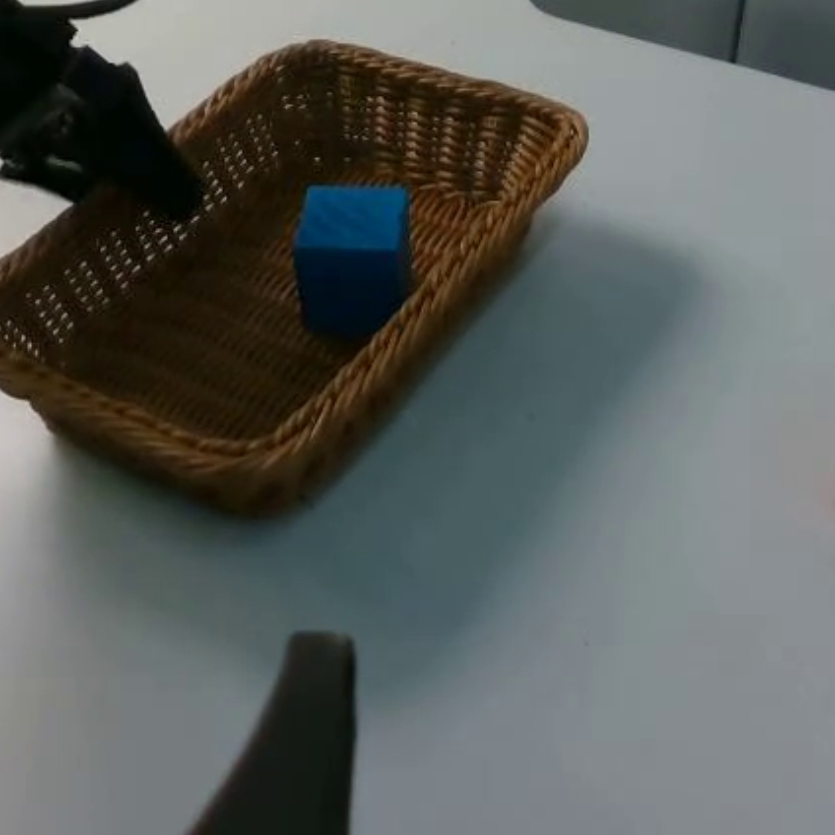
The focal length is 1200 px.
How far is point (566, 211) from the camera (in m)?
0.67
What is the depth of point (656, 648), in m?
0.46
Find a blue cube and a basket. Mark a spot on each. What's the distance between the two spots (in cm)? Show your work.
Blue cube: at (351, 253), depth ≈ 55.9 cm
Basket: at (144, 331), depth ≈ 61.0 cm
Gap across the image ≈ 10.9 cm
Depth gap = 61.0 - 55.9 = 5.1 cm
Straight-line distance = sqrt(gap across the image^2 + depth gap^2) = sqrt(10.9^2 + 5.1^2) = 12.0 cm
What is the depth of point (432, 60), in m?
0.80
